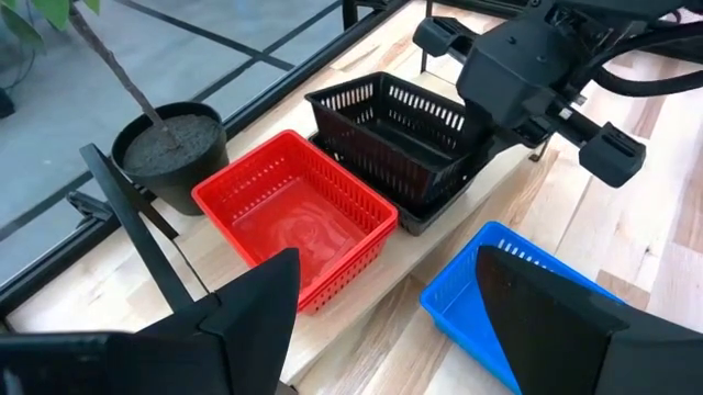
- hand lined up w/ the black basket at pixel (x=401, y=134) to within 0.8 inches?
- No
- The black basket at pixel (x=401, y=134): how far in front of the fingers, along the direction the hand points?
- 31.9 centimeters
